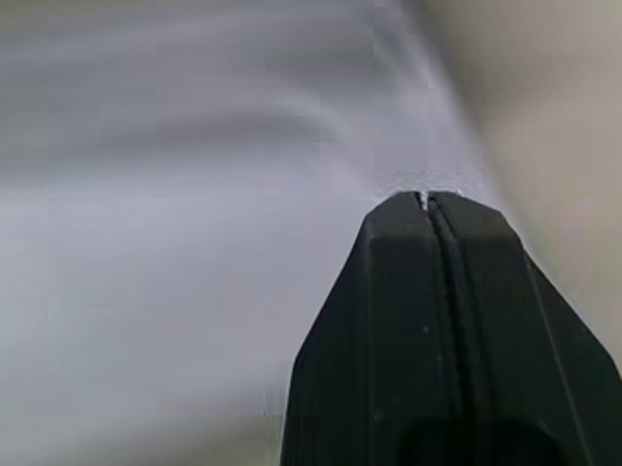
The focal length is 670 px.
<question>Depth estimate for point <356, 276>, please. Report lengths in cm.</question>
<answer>7.3 centimeters</answer>
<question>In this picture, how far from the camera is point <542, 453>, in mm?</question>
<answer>58 millimeters</answer>
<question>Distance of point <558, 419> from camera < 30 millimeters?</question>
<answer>nope</answer>
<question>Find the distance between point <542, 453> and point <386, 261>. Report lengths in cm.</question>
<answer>2.5 centimeters</answer>
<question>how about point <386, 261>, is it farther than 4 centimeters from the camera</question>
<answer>yep</answer>
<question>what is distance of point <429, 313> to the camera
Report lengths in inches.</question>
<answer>2.6 inches</answer>
